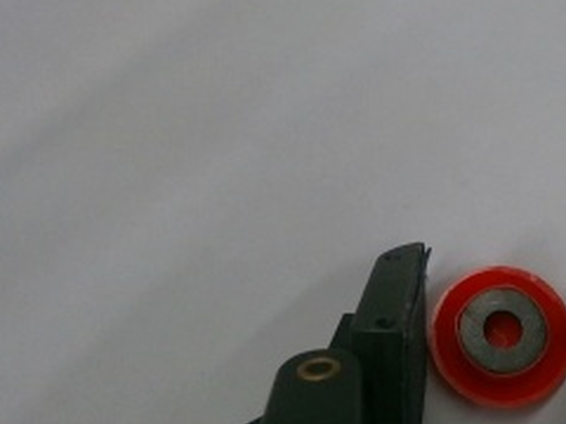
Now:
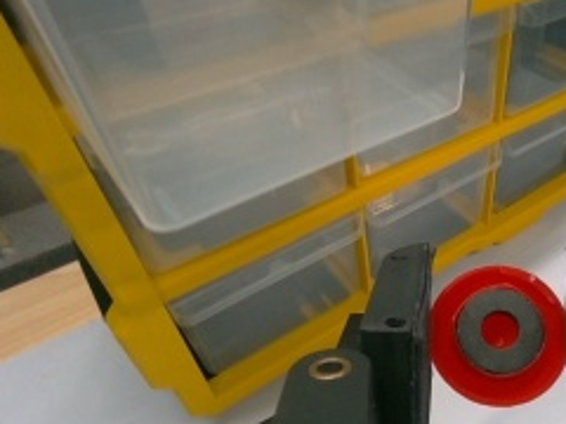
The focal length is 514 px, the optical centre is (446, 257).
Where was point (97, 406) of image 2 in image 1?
out of view
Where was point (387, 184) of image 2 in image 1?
out of view
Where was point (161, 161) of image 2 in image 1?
out of view
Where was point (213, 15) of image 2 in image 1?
out of view
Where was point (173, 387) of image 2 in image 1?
out of view
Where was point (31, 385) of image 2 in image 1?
out of view
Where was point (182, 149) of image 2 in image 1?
out of view
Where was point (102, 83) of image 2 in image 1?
out of view
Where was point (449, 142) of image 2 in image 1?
out of view
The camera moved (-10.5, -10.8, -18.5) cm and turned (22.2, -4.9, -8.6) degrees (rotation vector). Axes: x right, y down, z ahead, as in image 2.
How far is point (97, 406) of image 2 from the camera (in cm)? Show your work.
Match in image 1: out of view, so can't triangulate
Depth by eye ≈ 32.7 cm
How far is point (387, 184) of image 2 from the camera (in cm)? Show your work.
Match in image 1: out of view, so can't triangulate
Depth by eye ≈ 31.6 cm
